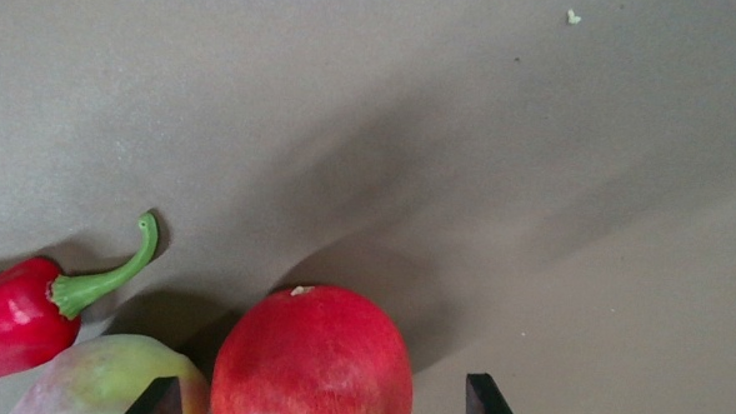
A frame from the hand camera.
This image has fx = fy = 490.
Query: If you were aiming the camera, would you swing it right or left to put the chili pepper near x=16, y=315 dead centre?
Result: left
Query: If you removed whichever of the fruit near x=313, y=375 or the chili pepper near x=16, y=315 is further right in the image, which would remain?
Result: the chili pepper
